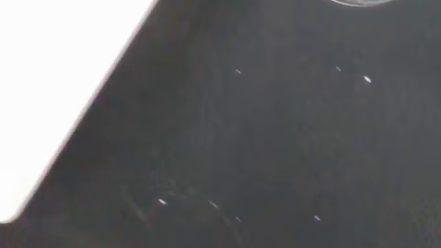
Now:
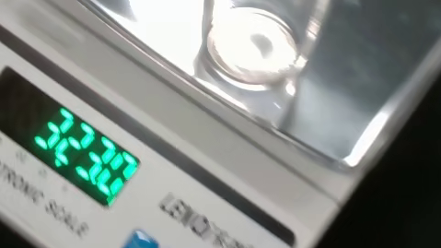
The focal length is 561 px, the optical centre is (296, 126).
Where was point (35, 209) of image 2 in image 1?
out of view
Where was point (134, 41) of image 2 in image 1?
out of view
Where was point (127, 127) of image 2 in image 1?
out of view
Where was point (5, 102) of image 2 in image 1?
out of view
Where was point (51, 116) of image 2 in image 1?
out of view
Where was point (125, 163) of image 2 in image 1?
out of view
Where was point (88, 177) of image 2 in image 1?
out of view
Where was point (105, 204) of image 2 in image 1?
out of view
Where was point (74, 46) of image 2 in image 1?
out of view
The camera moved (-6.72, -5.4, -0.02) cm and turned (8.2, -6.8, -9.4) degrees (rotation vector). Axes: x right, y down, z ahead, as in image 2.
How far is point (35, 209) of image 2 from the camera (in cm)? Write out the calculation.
Same point in image 1: out of view, so can't triangulate
Estimated depth ≈ 25.2 cm
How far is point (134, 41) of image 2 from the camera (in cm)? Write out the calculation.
Same point in image 1: out of view, so can't triangulate
Estimated depth ≈ 24.9 cm
